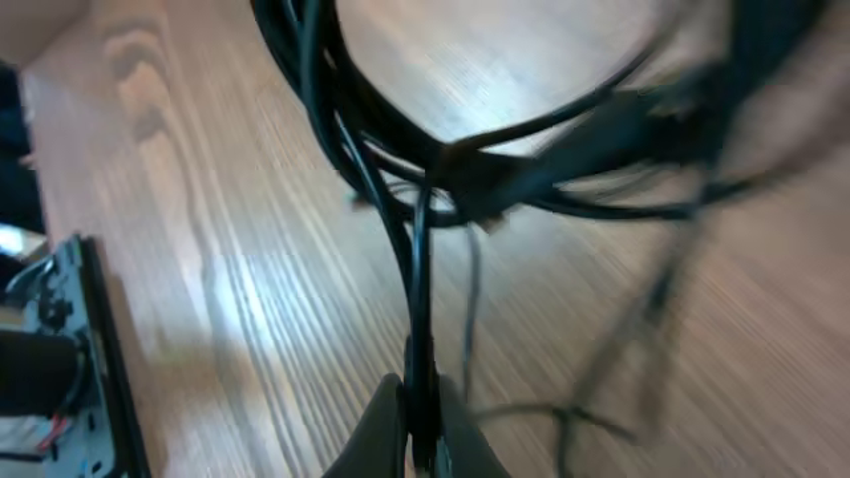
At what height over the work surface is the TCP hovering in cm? 17.5 centimeters
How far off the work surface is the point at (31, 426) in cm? 4.4 centimeters
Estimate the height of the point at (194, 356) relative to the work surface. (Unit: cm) 0.0 centimeters
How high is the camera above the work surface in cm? 26.9 centimeters
